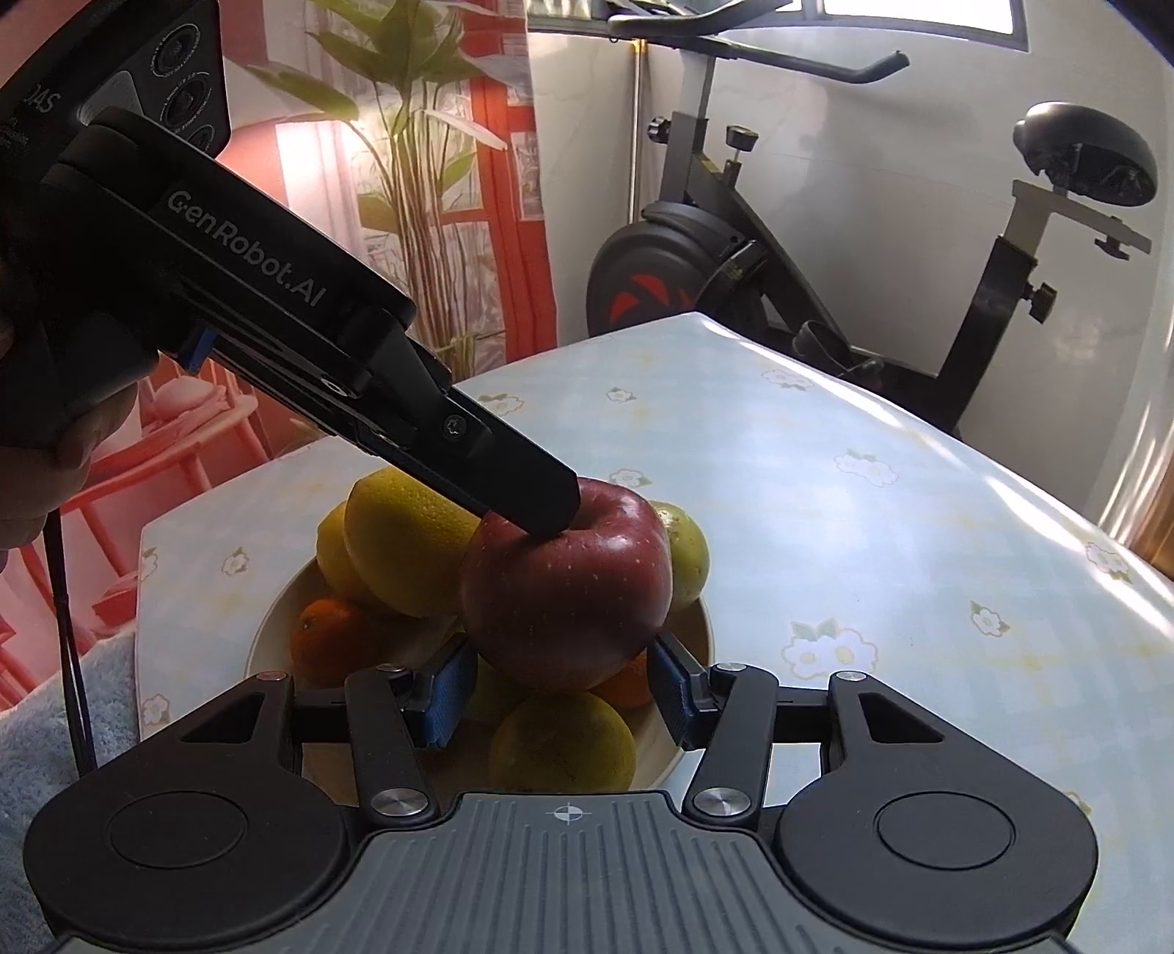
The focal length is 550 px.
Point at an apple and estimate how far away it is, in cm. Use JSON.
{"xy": [566, 595], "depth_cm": 11.5}
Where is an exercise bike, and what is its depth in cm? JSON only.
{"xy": [784, 275], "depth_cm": 76.5}
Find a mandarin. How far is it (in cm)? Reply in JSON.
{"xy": [327, 639], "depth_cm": 20.8}
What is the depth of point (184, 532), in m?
0.33
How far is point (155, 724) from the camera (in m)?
0.20
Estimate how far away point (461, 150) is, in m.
0.64
